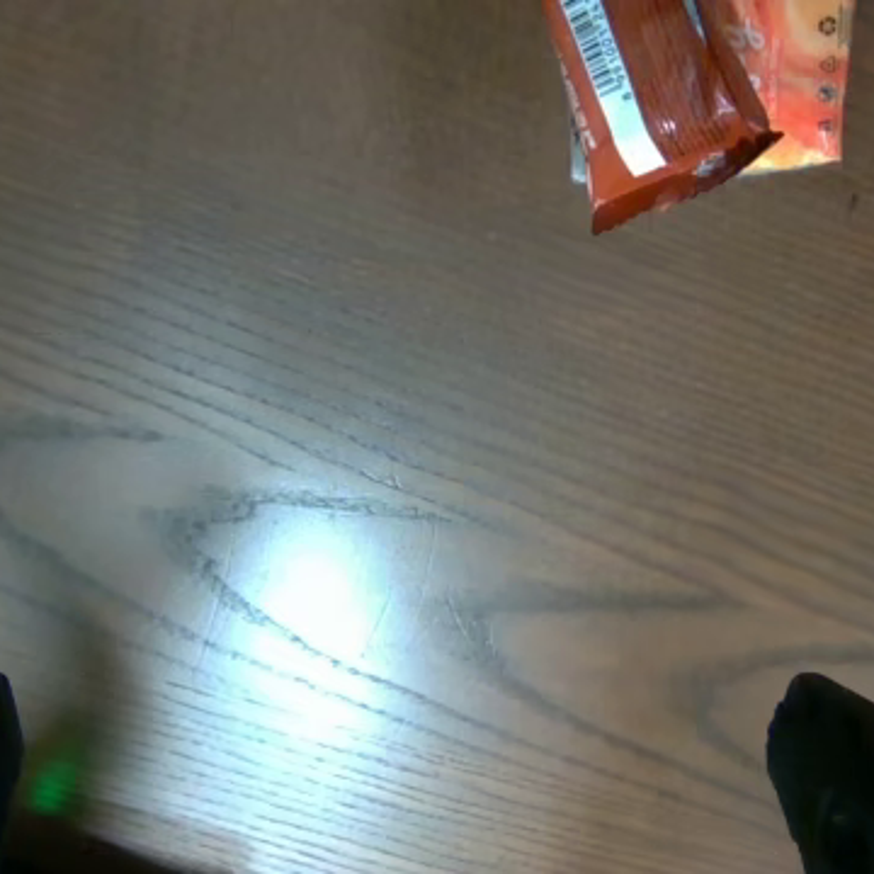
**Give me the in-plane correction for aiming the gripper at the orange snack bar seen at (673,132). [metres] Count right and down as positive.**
+0.071, -0.055

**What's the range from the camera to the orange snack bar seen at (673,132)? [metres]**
0.195

